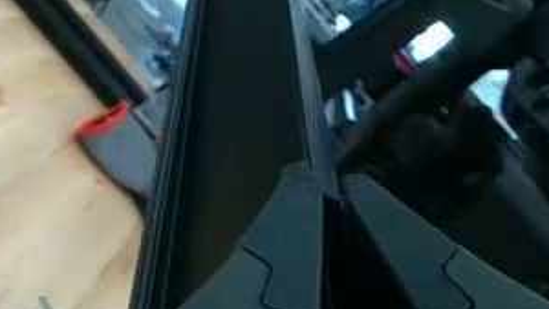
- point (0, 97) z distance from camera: 45.3 cm.
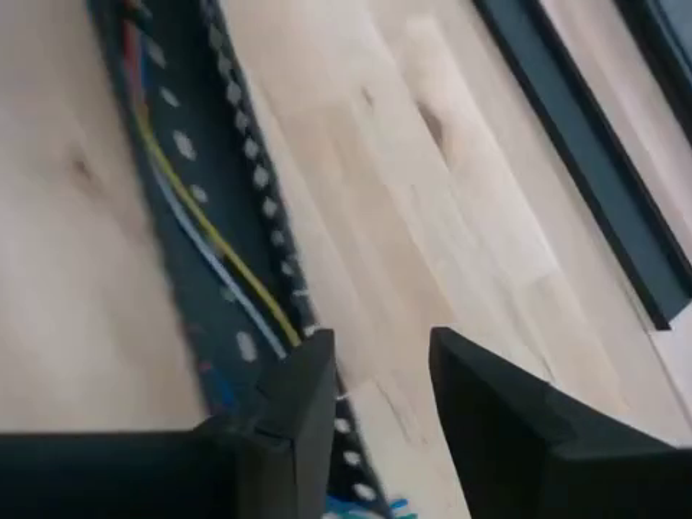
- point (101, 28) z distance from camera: 21.9 cm.
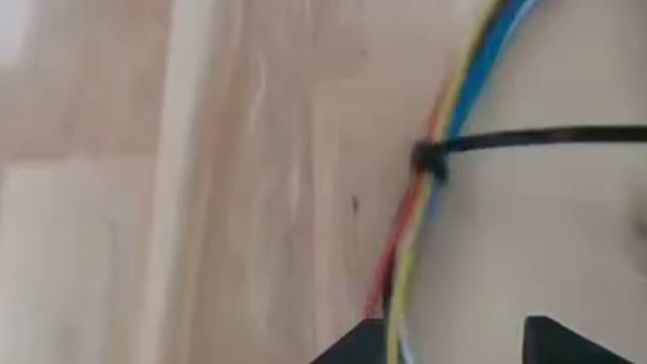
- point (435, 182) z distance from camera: 15.8 cm.
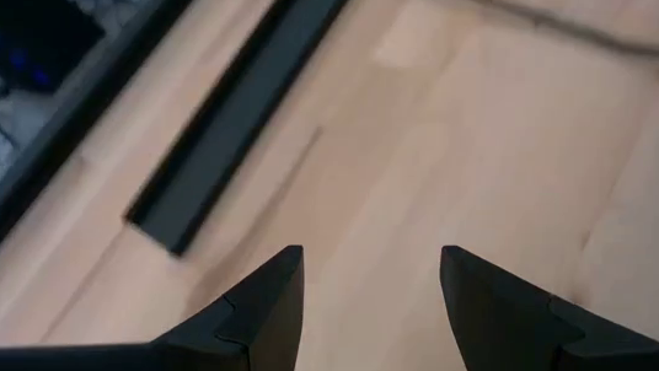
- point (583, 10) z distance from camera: 19.0 cm.
